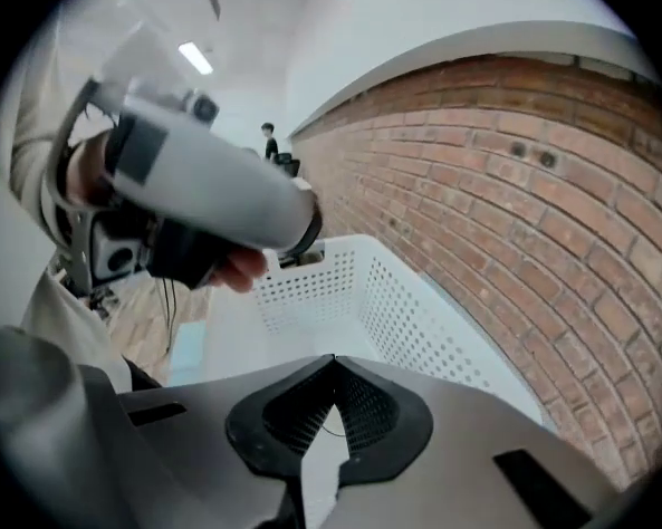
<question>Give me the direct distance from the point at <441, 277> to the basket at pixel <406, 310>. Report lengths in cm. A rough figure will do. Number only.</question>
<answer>37</answer>
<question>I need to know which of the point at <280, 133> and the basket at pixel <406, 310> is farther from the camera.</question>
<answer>point at <280, 133></answer>
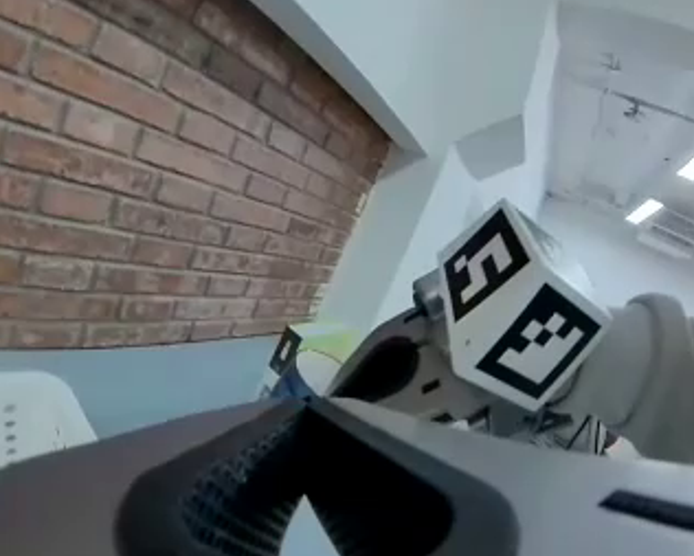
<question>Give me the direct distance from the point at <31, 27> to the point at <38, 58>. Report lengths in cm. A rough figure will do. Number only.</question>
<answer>4</answer>
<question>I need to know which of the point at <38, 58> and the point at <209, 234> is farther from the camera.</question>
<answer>point at <209, 234></answer>
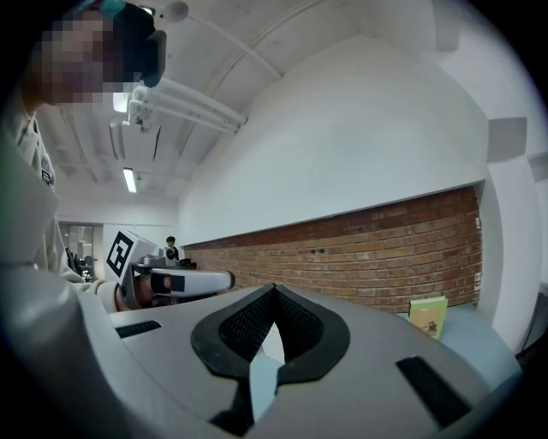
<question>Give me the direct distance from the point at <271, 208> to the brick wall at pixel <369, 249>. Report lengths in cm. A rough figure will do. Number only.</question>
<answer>75</answer>
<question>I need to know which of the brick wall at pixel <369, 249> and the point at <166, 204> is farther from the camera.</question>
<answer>point at <166, 204></answer>
